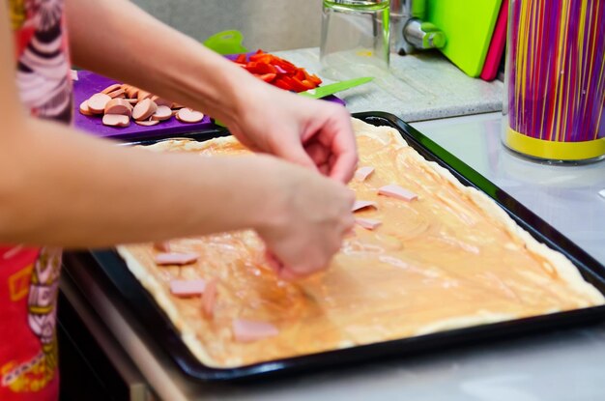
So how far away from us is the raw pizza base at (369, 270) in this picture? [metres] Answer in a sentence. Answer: From the lens, the raw pizza base at (369, 270) is about 1.151 m away.
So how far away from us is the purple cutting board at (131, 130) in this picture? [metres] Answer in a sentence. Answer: From the lens, the purple cutting board at (131, 130) is about 1.428 m away.
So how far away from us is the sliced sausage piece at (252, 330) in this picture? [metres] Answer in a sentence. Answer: From the lens, the sliced sausage piece at (252, 330) is about 1.059 m away.
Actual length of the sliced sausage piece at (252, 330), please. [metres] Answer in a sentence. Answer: The physical length of the sliced sausage piece at (252, 330) comes to roughly 0.034 m.
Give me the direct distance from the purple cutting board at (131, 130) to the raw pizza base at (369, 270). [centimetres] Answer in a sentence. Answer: The Euclidean distance from the purple cutting board at (131, 130) to the raw pizza base at (369, 270) measures 38.2 cm.
